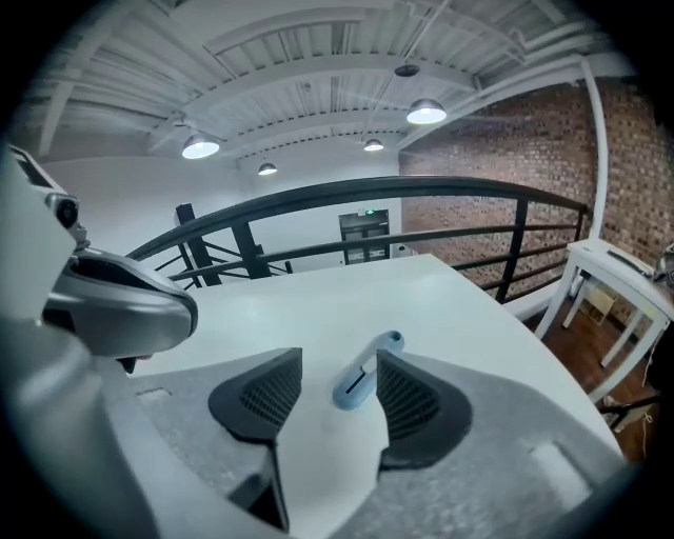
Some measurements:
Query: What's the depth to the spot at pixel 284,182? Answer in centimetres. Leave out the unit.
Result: 513.6
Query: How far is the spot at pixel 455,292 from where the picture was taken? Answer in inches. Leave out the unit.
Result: 9.8
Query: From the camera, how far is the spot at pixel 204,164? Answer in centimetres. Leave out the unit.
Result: 336.0
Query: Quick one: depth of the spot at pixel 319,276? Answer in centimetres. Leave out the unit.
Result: 37.2
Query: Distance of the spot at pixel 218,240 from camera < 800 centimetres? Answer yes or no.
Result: Yes
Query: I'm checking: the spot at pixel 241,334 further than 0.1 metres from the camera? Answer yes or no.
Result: Yes
